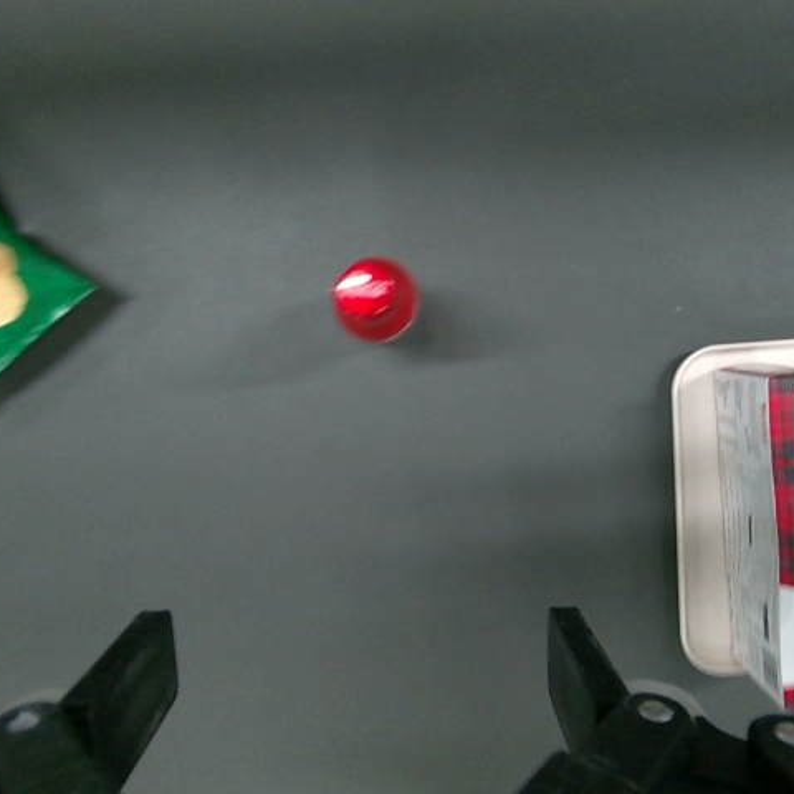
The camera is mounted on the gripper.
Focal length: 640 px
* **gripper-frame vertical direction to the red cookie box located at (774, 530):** Down.
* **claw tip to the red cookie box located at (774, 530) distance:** 14.0 inches.
